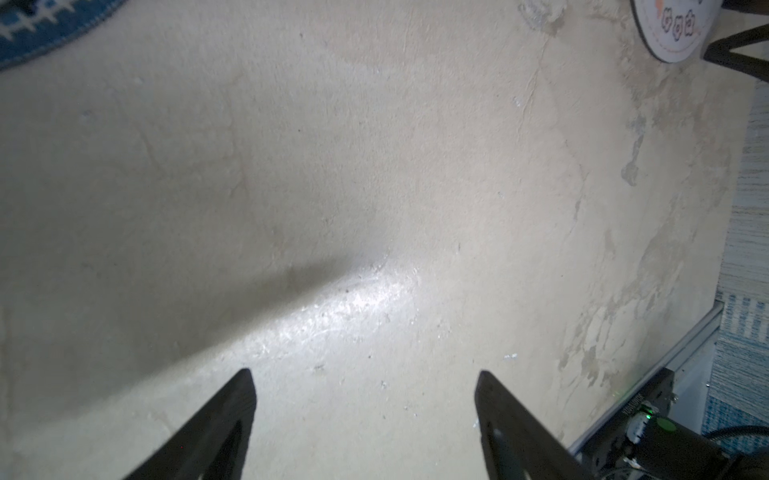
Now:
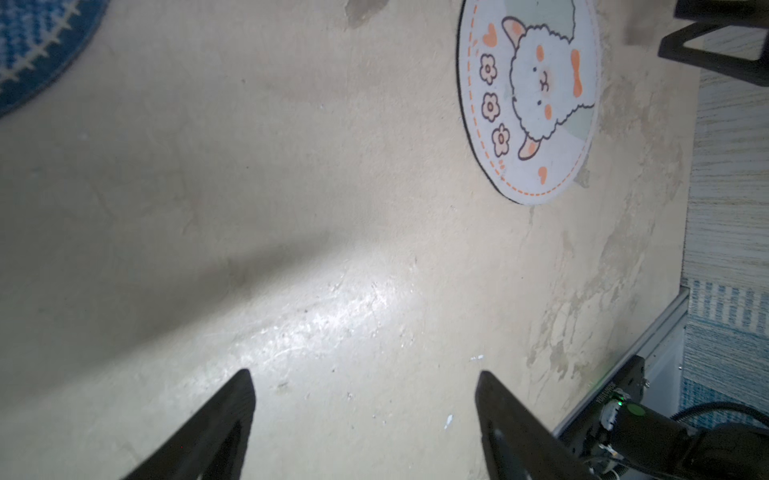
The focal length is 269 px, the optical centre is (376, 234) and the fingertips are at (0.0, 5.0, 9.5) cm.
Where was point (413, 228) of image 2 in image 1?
[460, 212]
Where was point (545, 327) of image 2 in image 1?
[579, 330]
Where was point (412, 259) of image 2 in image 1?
[455, 245]
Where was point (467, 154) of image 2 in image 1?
[518, 137]
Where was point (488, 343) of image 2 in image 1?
[522, 342]
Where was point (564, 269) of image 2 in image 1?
[603, 270]
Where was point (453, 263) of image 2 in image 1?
[495, 253]
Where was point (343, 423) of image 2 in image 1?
[375, 413]
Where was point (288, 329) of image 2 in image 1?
[328, 308]
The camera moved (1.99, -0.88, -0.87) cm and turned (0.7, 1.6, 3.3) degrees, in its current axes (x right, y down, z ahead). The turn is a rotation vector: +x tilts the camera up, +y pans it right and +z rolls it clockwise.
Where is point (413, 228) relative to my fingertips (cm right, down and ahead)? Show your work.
In image 1: (460, 212)
Lens distortion: small
Without the rotation = (460, 212) rotated by (-0.7, -1.6, -3.3) degrees = (450, 211)
Parallax in x = 450 - 413 = 37 px
Pixels from centre = 450 - 376 = 74 px
Depth = (focal length * move right - pixels from centre * move ahead) / parallax = (269 * 1.99 - 74 * (-0.87)) / 37 = (535.31 - (-64.38)) / 37 = 599.69 / 37 = 16.2 cm
Right of the camera = (x - centre x) * depth / focal length = (413 - 376) * 16.2 / 269 = 2.2 cm
Down from the camera = (y - centre y) * depth / focal length = (228 - 234) * 16.2 / 269 = -0.4 cm
From the fingertips = (right, down, depth) - fingertips = (2.2, -0.4, 16.2) - (0.0, 5.0, 9.5) = (2.2, -5.4, 6.7) cm
Between the fingers? no
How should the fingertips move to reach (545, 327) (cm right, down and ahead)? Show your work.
In image 1: (579, 330)
Lens distortion: small
Without the rotation = (579, 330) rotated by (-0.7, -1.6, -3.3) degrees = (573, 320)
Parallax in x = 573 - 545 = 28 px
Pixels from centre = 573 - 376 = 197 px
Depth = (focal length * move right - pixels from centre * move ahead) / parallax = (269 * 1.99 - 197 * (-0.87)) / 28 = (535.31 - (-171.39)) / 28 = 706.7 / 28 = 25.2 cm
Right of the camera ≈ 15.8 cm
Down from the camera ≈ 8.1 cm
From the fingertips = (right, down, depth) - fingertips = (15.8, 8.1, 25.2) - (0.0, 5.0, 9.5) = (15.8, 3.1, 15.7) cm
Between the fingers? no
